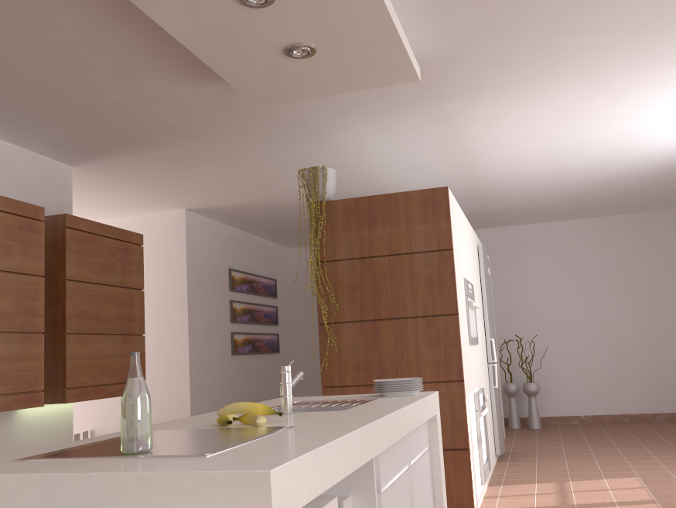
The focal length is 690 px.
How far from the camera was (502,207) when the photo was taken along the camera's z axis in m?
7.58

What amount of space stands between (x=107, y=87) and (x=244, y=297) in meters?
4.42

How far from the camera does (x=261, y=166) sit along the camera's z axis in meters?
5.42

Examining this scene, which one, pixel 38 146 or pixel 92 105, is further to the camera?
pixel 38 146

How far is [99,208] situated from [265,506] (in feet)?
18.9

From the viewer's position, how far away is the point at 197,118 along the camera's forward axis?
4273 mm

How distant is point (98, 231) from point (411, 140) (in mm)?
2294

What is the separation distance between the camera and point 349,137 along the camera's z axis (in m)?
4.81

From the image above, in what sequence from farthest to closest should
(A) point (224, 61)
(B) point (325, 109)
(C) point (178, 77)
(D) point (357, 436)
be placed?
1. (B) point (325, 109)
2. (C) point (178, 77)
3. (A) point (224, 61)
4. (D) point (357, 436)

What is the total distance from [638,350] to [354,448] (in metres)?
7.34

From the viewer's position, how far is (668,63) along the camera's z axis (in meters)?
3.82

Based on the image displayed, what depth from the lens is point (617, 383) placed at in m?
8.20

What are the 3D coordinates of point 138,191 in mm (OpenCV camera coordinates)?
(-1728, -540, 5965)

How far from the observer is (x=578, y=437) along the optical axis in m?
7.15

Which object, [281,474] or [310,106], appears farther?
[310,106]

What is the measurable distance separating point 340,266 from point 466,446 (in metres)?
1.34

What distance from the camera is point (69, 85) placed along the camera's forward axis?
3665 mm

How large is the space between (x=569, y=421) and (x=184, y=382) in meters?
4.69

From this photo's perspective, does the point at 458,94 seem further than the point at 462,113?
No

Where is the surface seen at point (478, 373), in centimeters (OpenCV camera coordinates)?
(104, 89, 508)

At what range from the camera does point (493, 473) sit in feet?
17.7

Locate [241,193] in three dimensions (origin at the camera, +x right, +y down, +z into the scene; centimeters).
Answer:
(-87, -55, 623)

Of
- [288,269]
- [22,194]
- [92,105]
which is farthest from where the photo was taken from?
[288,269]
